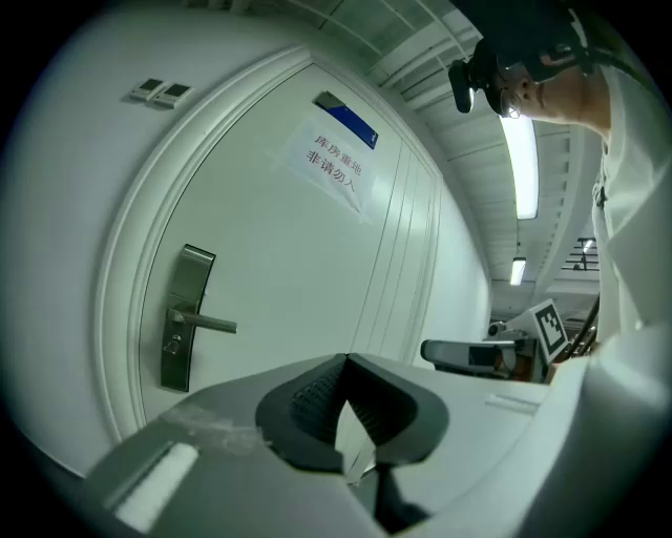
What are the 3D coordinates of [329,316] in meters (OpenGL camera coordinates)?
(-0.026, -0.136, -0.449)

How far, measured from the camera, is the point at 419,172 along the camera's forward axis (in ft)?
2.623

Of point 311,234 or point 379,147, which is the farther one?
point 379,147

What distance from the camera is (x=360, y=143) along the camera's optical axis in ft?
1.699

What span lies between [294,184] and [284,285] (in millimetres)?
266

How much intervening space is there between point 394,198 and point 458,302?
938mm

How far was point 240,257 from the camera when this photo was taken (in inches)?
12.48

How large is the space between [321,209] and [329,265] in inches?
6.37

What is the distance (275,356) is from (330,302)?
0.209m

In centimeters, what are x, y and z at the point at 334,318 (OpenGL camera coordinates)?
(-1.1, -14.5, -45.8)

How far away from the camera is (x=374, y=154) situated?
1.843ft

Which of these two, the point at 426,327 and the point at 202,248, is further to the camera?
the point at 426,327

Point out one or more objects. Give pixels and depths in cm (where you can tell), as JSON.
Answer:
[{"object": "white paper notice", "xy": [334, 160], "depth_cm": 45.2}, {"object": "small fitting", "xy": [173, 339]}]

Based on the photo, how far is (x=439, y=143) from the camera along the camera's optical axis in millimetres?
942

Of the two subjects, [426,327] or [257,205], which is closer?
[257,205]

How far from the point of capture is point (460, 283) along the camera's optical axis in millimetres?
1028

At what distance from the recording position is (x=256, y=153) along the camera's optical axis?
0.315m

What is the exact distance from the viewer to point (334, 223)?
46.1cm
